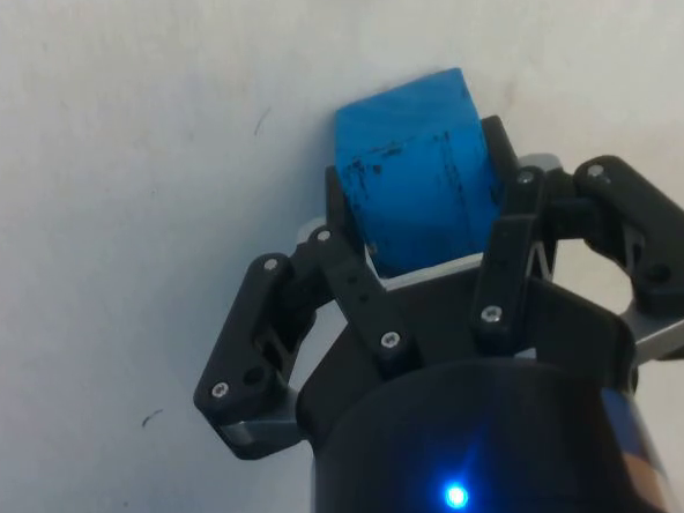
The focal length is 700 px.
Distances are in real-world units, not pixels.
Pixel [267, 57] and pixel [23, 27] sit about 88 millimeters from each other.
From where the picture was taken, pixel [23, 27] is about 258 millimeters away.
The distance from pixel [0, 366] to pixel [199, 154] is 155 millimeters.
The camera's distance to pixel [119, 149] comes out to 285 millimeters.
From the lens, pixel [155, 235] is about 307 millimeters away.
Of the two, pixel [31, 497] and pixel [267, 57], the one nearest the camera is pixel [267, 57].
